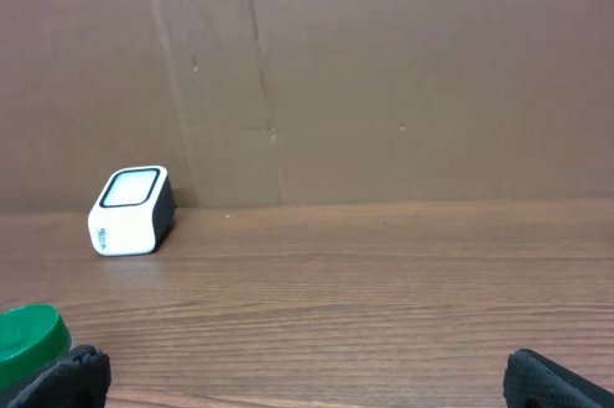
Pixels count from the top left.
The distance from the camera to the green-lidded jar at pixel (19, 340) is 274mm.
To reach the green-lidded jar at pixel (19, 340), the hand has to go left.
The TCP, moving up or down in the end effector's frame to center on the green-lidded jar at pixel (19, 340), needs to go 118mm down.
